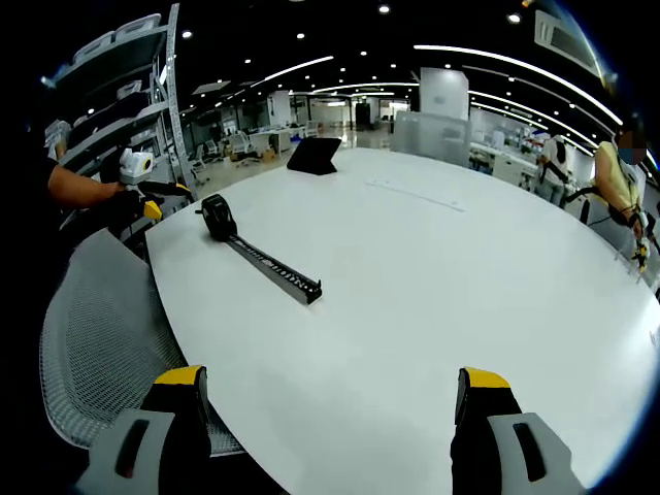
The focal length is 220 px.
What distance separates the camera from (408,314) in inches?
9.56

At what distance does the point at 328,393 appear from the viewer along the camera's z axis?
0.176m

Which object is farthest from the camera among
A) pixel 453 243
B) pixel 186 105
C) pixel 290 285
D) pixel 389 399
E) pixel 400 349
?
pixel 186 105

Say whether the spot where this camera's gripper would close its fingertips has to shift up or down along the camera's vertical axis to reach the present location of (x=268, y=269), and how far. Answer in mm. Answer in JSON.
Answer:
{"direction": "up", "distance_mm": 51}

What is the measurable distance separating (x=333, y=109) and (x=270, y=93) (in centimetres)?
191.4

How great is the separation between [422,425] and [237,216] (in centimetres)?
51.6

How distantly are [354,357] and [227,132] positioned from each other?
651.8 centimetres

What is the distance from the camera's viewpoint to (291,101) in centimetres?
492.2

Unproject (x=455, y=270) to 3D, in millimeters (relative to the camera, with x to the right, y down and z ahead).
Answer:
(184, 13, 293)

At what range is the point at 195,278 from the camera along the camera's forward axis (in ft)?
1.030

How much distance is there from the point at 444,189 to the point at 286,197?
1.460ft

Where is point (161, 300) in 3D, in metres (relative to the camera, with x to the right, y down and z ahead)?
(-0.289, 0.064, 0.281)

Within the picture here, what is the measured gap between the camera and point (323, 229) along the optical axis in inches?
15.57

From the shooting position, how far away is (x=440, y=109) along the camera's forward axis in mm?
3586

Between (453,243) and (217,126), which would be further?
(217,126)

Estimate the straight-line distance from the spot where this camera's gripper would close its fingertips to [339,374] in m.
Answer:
0.081

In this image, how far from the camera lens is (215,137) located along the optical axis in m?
4.670

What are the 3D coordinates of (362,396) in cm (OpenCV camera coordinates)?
(2.7, 12.3, 17.2)

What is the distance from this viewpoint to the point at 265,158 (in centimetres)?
396.8

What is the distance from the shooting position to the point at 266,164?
3.665 meters

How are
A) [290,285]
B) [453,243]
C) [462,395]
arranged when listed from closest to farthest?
[462,395], [290,285], [453,243]

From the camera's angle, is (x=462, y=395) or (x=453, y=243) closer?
(x=462, y=395)

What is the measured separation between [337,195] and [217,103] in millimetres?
6631

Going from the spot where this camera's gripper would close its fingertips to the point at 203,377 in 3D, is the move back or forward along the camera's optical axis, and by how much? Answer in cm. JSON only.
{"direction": "back", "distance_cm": 3.2}

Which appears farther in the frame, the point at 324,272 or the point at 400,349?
the point at 324,272

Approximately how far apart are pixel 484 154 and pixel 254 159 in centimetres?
418.7

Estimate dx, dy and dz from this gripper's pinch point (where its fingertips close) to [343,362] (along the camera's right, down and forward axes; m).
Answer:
(0.007, 0.038, 0.077)
